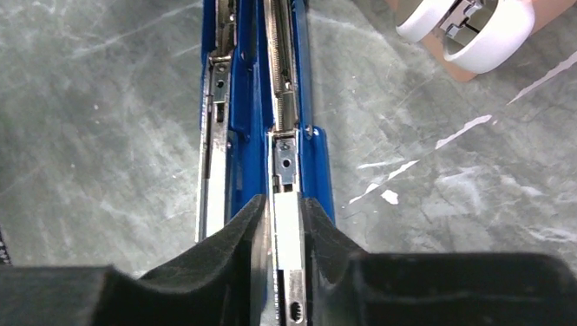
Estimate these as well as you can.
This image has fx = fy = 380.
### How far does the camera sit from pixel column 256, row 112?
213 millimeters

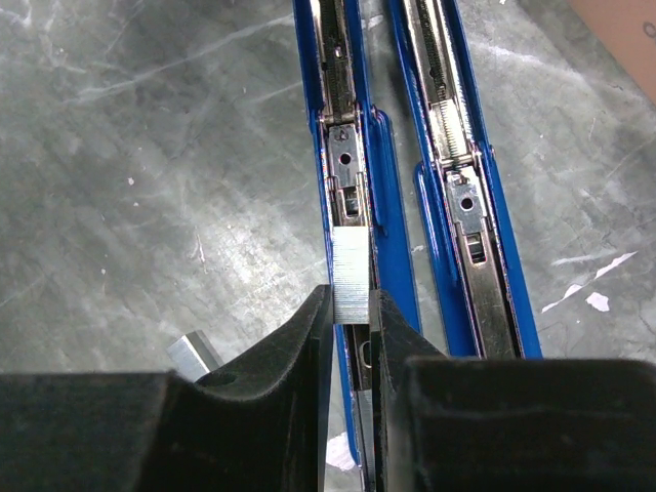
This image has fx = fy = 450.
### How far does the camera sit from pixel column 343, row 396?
184 millimeters

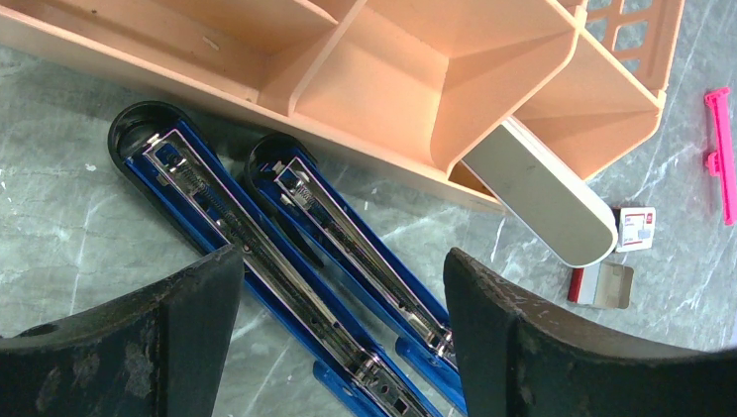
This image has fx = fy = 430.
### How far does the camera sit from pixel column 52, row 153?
138 millimeters

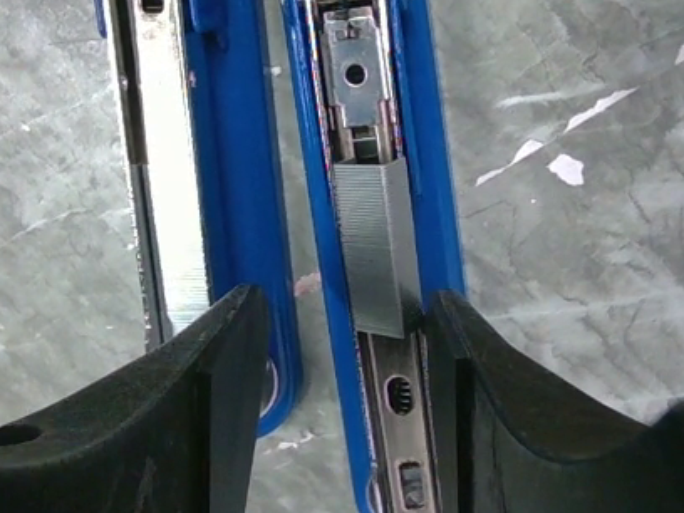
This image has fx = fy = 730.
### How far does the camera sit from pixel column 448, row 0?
159 millimeters

